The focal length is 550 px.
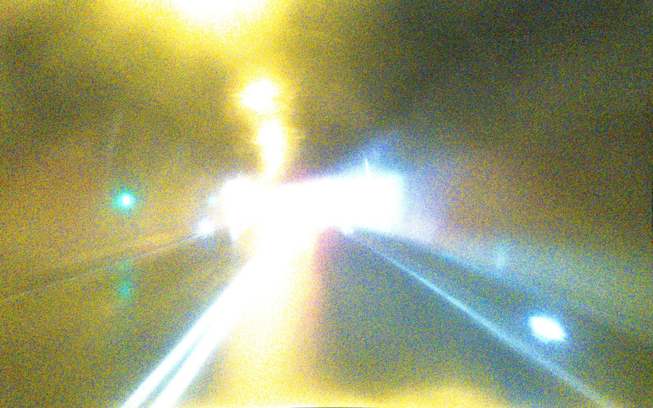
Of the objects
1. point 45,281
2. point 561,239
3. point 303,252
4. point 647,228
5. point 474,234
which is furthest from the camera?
point 303,252

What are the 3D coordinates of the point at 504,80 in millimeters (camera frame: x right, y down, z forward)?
(3351, -2221, 10663)

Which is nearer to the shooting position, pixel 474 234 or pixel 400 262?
pixel 474 234

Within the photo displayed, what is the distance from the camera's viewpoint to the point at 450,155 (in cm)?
1527

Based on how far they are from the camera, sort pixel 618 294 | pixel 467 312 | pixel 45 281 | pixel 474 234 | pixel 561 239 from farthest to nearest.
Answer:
pixel 474 234, pixel 45 281, pixel 561 239, pixel 467 312, pixel 618 294

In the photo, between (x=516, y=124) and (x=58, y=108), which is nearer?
(x=516, y=124)

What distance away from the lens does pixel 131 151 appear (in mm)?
19766

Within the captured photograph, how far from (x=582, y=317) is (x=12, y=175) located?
11.3 m

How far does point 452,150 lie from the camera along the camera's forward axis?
14.6m

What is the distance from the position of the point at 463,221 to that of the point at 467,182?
94cm

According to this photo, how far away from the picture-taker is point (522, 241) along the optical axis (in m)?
10.2

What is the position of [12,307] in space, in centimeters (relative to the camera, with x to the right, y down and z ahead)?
(-502, 161, 862)

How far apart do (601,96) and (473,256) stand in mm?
5984

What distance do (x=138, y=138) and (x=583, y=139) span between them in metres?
16.4

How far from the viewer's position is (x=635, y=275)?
660 centimetres

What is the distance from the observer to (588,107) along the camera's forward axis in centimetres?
786

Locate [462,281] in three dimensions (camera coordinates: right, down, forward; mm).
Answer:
(2262, 1336, 9521)

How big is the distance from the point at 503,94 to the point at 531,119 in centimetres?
129

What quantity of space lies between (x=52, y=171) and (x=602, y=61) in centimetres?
1232

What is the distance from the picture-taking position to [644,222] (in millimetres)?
6573

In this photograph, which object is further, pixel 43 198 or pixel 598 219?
pixel 43 198

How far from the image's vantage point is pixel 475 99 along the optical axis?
1245 centimetres

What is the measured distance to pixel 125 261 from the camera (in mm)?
14031
